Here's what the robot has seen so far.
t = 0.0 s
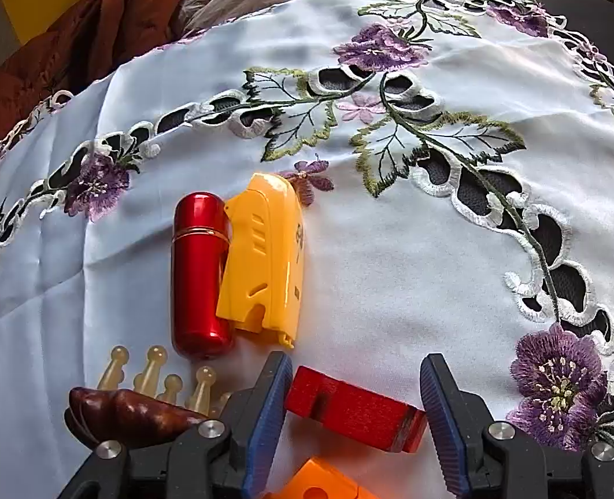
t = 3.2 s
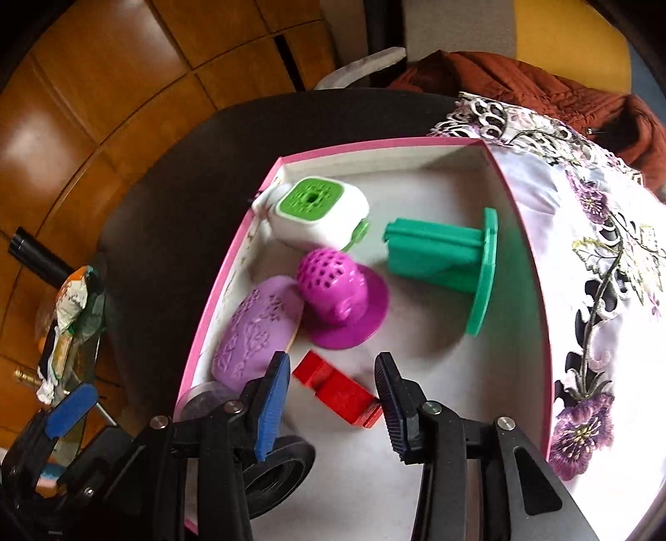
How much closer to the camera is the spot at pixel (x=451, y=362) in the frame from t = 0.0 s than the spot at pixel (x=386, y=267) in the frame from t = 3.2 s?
3.5 cm
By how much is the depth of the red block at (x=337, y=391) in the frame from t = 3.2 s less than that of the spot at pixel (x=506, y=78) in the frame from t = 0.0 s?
8.5 cm
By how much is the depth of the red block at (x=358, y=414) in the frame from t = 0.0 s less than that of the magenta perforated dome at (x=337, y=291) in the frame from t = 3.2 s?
2.6 cm
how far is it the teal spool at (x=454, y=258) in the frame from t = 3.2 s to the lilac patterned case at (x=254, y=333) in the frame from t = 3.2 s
Approx. 10.9 cm
